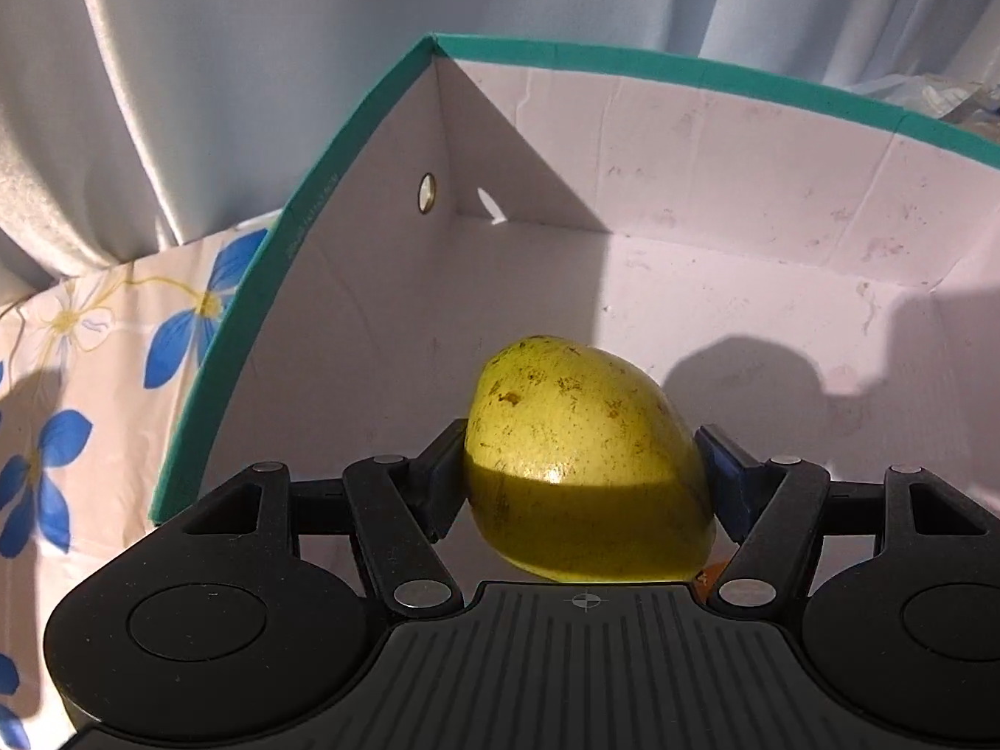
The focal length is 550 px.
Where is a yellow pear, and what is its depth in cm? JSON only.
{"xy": [584, 474], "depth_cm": 10.6}
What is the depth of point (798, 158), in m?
0.225
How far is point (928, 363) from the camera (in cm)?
24.7
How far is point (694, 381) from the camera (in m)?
0.237
